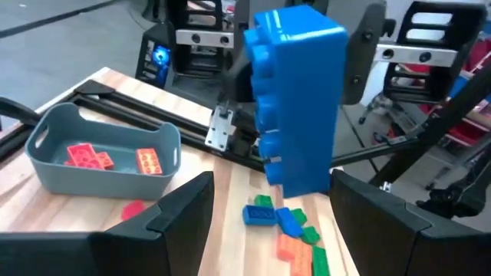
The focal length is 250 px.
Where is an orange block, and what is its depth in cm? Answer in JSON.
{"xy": [147, 158], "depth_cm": 46.5}
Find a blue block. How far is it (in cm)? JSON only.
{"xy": [295, 50], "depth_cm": 6.9}
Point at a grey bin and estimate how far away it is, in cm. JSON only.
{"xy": [121, 183], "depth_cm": 37.2}
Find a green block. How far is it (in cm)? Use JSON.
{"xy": [263, 200], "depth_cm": 51.1}
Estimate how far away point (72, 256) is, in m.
0.036
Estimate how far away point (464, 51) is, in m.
0.141
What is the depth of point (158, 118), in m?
0.594
